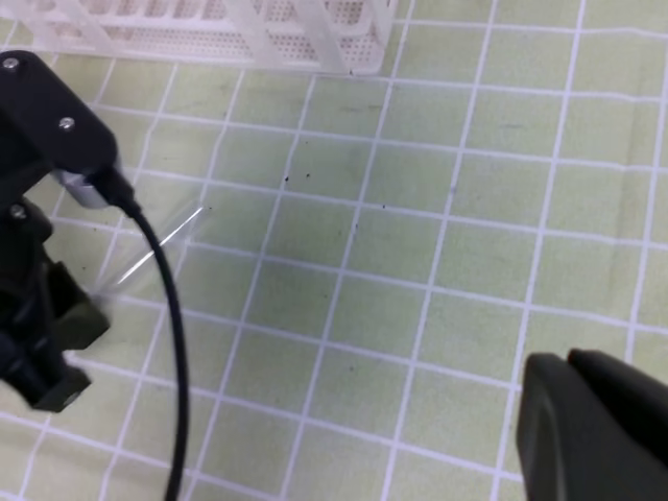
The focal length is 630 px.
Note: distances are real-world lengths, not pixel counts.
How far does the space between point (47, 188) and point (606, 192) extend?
324mm

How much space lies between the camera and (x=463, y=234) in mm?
326

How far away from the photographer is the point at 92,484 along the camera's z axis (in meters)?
0.334

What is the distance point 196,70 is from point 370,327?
0.659 feet

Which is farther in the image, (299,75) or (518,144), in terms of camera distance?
(299,75)

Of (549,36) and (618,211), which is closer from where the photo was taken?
(618,211)

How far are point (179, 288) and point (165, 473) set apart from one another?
0.098 meters

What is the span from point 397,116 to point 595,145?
10.4 cm

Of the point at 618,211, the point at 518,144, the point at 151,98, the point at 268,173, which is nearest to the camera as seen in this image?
the point at 618,211

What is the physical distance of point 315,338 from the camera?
1.079ft

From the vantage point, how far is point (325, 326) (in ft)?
1.081

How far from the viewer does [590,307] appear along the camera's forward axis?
0.300m

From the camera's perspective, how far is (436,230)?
13.02 inches

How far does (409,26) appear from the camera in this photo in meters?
0.372

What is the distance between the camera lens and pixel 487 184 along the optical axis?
0.331 metres

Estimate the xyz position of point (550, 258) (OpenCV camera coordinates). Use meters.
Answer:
(0.111, -0.005, 0.312)

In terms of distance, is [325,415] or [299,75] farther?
[299,75]

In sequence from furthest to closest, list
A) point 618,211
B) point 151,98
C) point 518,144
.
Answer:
point 151,98 > point 518,144 > point 618,211

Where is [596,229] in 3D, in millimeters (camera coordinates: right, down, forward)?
(133, -19, 311)

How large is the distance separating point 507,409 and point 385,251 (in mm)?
99

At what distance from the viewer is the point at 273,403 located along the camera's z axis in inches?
12.74

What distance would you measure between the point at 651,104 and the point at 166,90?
277 mm

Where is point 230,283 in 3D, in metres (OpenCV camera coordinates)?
(-0.051, 0.008, 0.350)
